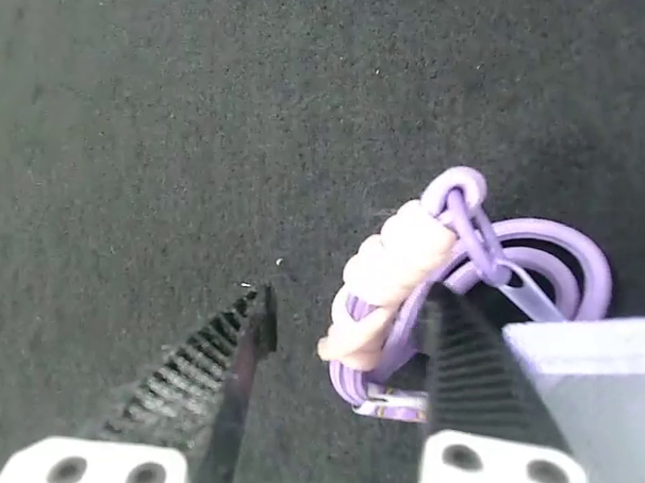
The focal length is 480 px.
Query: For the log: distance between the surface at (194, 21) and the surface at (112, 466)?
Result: approximately 0.22 m
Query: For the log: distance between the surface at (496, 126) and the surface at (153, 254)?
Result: approximately 0.16 m
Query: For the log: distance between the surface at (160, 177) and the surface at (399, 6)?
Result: approximately 0.13 m
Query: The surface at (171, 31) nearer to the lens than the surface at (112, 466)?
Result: no
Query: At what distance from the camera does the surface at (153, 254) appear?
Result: approximately 0.23 m
